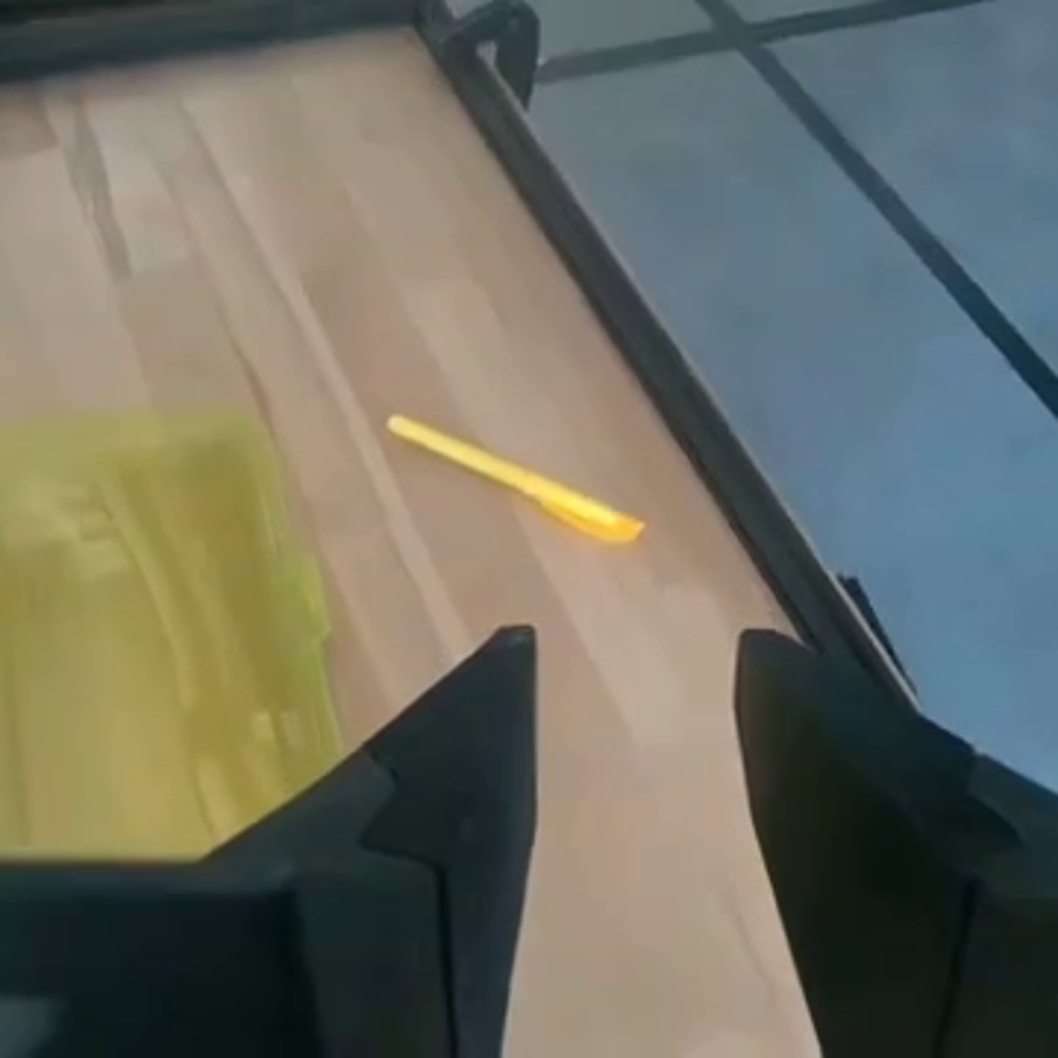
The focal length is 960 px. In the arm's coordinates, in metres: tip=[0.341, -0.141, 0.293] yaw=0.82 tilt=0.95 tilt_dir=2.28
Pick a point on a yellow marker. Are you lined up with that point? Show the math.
Yellow marker: pixel (515, 477)
Spot straight below the gripper: (450, 1007)
Error right in the image: about 0.019 m
Error up in the image: about 0.236 m
Image right, in the arm's axes = (cos(yaw), sin(yaw)) = (cos(0.82), sin(0.82)) = (0.682, 0.731)
Image up, in the arm's axes = (-sin(yaw), cos(yaw)) = (-0.731, 0.682)
Move = error right * image right + error up * image up = 0.019 * (0.682, 0.731) + 0.236 * (-0.731, 0.682) = (-0.160, 0.175) m
Target = tip + move = (0.341, -0.141) + (-0.160, 0.175) = (0.181, 0.034) m
Length of the move = sqrt((-0.160)^2 + 0.175^2) = 0.237 m
Lined up (within 0.02 m)? 0.237 >= 0.02, so no
